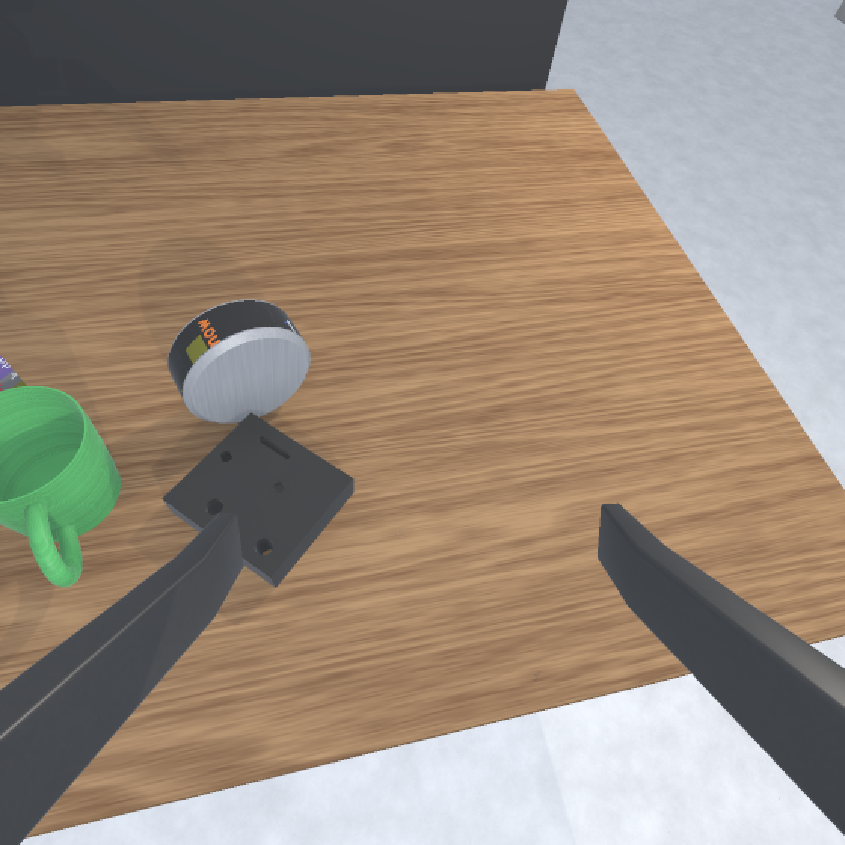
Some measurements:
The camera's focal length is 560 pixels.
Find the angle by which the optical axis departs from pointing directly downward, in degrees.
33
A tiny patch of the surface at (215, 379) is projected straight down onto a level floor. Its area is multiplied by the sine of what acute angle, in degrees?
0
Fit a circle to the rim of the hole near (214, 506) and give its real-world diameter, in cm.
1.0
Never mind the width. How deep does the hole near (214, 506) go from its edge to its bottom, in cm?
0.5
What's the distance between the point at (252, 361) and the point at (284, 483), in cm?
7.8
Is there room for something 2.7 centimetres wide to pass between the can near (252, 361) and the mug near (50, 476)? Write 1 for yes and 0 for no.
1
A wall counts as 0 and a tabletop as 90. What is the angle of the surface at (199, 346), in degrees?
60
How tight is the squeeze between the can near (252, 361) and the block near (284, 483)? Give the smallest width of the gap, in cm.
0.5
